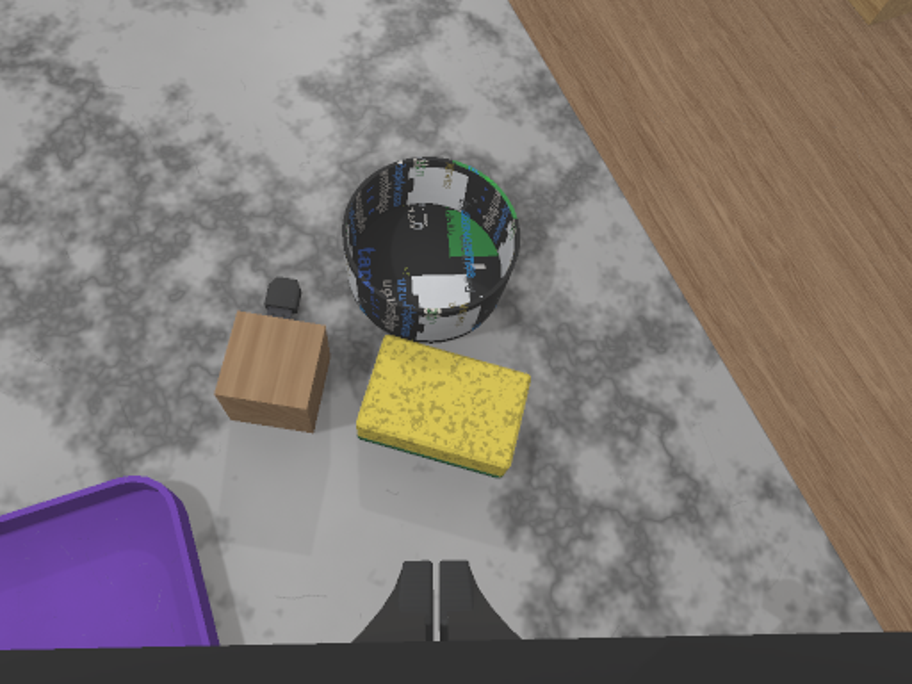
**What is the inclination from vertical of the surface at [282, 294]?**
~90°

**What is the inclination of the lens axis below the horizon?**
~67°

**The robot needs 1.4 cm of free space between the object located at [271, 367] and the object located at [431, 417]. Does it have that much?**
Yes

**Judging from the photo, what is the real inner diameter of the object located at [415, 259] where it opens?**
~9.8 cm

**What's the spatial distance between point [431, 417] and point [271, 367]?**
~9.0 cm

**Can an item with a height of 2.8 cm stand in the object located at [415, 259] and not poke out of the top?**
Yes

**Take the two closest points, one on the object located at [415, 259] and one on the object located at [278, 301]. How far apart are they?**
~3.0 cm

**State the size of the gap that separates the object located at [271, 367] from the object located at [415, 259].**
~3.2 cm

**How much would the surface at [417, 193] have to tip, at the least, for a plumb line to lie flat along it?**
~3°

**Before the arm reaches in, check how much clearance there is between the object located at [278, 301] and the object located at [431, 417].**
~5.9 cm

